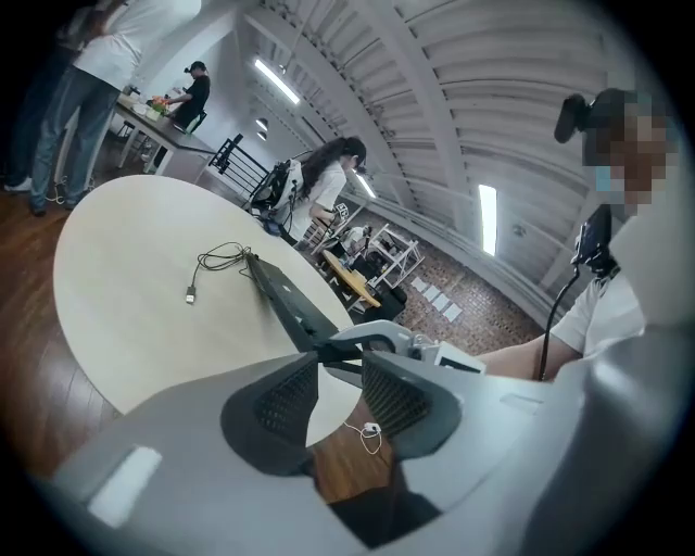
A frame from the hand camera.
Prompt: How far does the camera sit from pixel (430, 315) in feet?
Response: 8.2 ft

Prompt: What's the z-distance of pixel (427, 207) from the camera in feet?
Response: 10.0 ft

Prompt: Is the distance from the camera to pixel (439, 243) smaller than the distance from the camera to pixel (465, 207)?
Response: No

